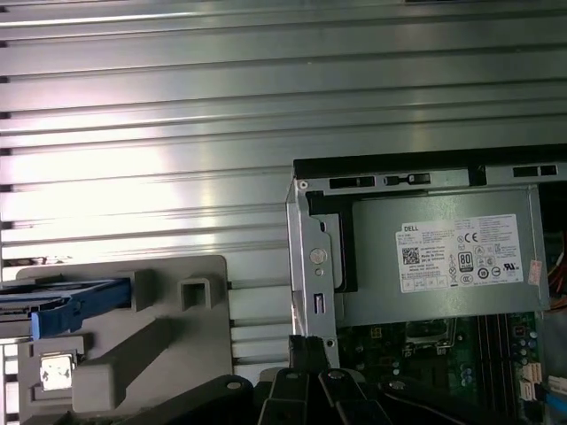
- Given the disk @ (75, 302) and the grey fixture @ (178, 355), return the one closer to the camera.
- the disk
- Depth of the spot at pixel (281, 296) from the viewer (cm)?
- 36.9 cm
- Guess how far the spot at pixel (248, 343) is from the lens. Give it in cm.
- 36.6 cm
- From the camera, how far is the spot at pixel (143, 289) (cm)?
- 34.1 cm
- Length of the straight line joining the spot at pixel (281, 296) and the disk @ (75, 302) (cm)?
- 19.3 cm
